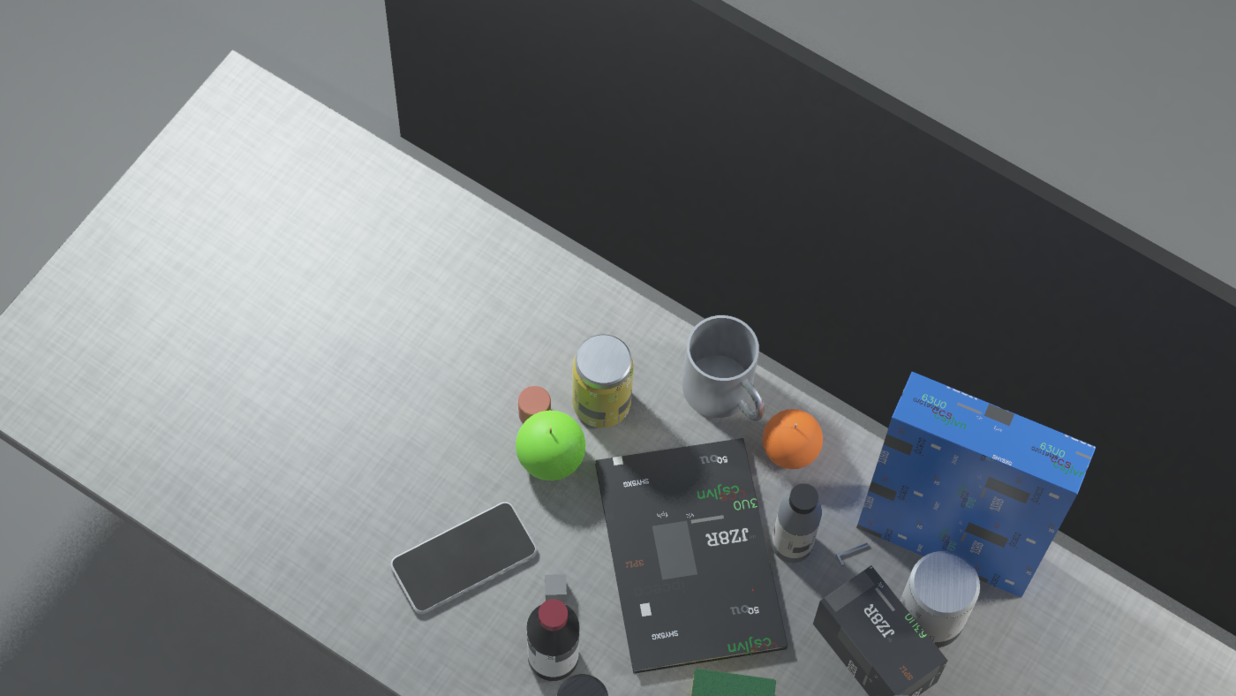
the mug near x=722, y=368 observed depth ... 266 centimetres
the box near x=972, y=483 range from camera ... 236 centimetres
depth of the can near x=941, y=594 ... 244 centimetres
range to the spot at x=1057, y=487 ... 229 centimetres
